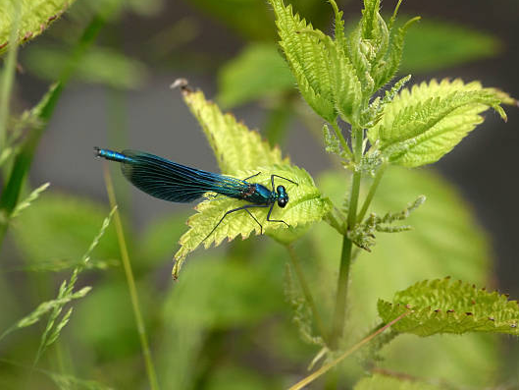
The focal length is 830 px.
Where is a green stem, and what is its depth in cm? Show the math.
Location: (347, 249)
Endpoints: (336, 349), (361, 129)
Apparent size = √((361 - 336)² + (349 - 129)²) = 221 px
True size ≈ 5.3 cm
Depth = focal length · true size / apparent size = 830 · 5.3 / 221 = 19.9 cm
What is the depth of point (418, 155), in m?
0.198
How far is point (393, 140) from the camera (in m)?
0.186
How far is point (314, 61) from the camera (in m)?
0.180
